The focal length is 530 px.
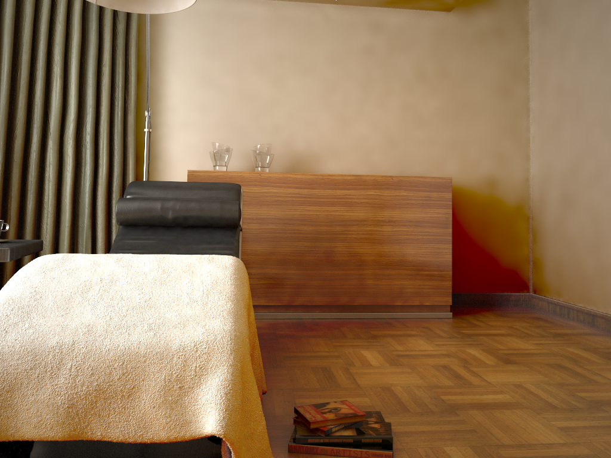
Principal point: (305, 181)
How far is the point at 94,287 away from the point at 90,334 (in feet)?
0.64

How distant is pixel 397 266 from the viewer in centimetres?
331

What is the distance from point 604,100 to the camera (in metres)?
3.15

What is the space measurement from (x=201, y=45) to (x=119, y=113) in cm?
79

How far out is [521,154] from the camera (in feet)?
12.9

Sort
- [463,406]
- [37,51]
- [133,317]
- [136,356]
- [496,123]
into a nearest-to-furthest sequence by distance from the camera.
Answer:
[136,356] < [133,317] < [463,406] < [37,51] < [496,123]

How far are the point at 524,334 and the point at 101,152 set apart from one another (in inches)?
105

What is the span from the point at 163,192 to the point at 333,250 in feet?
3.83

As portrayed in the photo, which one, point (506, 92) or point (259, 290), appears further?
point (506, 92)

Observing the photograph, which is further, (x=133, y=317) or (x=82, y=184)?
(x=82, y=184)

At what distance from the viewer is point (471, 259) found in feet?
12.6

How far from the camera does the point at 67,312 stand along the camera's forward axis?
1.21m

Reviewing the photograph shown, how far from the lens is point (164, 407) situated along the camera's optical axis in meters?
1.07

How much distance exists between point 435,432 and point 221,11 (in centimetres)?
306

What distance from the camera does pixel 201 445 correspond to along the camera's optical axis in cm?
145

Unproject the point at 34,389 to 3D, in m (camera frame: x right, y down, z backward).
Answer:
(-0.54, 0.42, -1.05)

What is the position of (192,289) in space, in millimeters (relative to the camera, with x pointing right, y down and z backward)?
(-285, 272, -1330)

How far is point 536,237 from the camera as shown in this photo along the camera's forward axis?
3823 mm

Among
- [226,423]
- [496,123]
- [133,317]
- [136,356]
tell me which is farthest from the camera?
[496,123]

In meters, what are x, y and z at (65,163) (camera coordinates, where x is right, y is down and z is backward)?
(-1.40, -0.10, -3.07)

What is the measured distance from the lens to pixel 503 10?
13.1ft

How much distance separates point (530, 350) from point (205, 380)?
1998 millimetres

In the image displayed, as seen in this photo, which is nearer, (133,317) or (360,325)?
(133,317)
